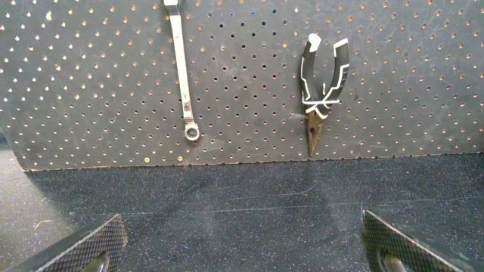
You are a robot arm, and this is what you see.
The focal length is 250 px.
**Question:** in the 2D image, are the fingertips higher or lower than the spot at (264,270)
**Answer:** Higher

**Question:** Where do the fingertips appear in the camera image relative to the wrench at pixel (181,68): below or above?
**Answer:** Below

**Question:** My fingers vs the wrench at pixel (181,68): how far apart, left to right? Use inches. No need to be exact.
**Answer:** Left: 3 in

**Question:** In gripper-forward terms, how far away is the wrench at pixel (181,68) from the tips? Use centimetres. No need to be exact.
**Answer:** About 24 cm

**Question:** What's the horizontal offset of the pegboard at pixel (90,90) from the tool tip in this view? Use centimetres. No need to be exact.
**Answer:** Left: 22 cm

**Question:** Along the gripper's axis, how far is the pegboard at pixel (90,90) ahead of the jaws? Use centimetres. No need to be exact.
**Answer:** About 24 cm

